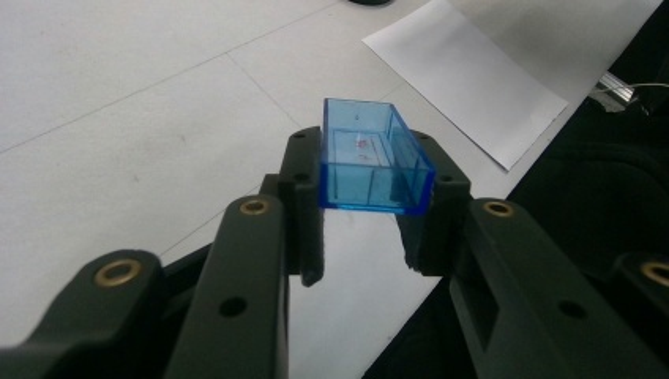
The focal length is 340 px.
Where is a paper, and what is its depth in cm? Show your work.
Location: (497, 105)
Edge pixels: (402, 19), (537, 136)
Size in pixels = √((537 − 402)² + (136 − 19)²) = 179 px
True size ≈ 14.5 cm
Distance from the camera = focal length × true size / size in pixels = 340 × 14.5 / 179 = 27.5 cm
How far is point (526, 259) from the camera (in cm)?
6.5
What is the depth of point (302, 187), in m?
0.084
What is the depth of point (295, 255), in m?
0.091
